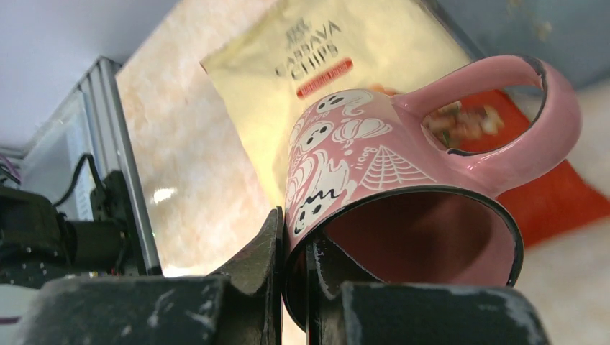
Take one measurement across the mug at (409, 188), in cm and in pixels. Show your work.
Actual size ≈ 9.2 cm
Edge pixels: (286, 213), (563, 159)
Size in the image = sqrt((563 - 286)^2 + (213 - 159)^2) = 282 px
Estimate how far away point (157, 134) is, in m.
0.40
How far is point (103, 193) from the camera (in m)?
0.41
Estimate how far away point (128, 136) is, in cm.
44.3
